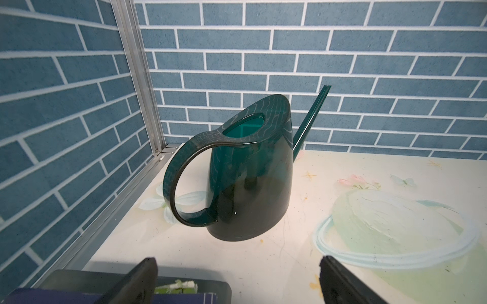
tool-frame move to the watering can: 18 millimeters right, 18 millimeters up, 116 millimeters forward
